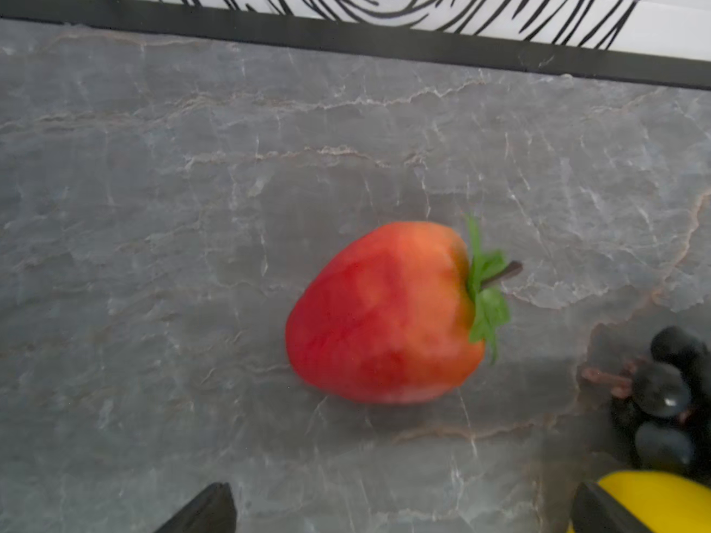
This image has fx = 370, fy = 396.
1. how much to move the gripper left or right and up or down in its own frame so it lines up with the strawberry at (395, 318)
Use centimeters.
Left by 0.2 cm and up by 3.1 cm.
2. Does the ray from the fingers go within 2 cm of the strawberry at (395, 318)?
No.
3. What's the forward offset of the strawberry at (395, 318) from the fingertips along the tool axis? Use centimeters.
~3.5 cm.
